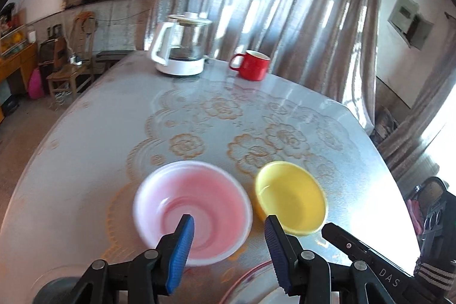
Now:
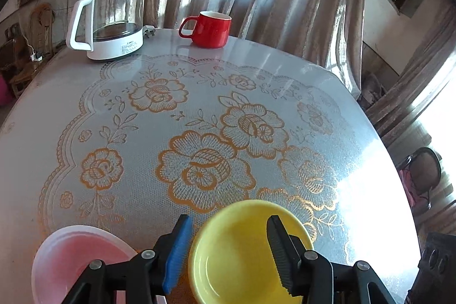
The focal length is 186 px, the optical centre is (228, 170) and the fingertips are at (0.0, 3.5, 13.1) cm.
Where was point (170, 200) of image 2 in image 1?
[237, 170]
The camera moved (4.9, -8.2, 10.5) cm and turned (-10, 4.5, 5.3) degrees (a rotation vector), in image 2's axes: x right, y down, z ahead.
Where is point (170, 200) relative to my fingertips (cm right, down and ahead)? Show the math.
In image 1: (237, 170)
Lens distortion: small
Corrected for the turn = (237, 170) rotated by (10, -4.5, -5.3) degrees = (221, 137)
Shift in y = 137 - 200 = -63 px
Pixels from centre = 137 - 170 = -33 px
Depth = (focal length * move down - pixels from centre * move ahead) / shift = (186 * (-8.2) - (-33) * 10.5) / (-63) = (-1525.2 - (-346.5)) / (-63) = -1178.7 / (-63) = 18.7 cm
Right of the camera ≈ -6.1 cm
Down from the camera ≈ 3.2 cm
From the fingertips = (right, down, depth) - fingertips = (-6.1, 3.2, 18.7) - (0.0, 3.5, 13.1) = (-6.1, -0.3, 5.6) cm
Between the fingers? no
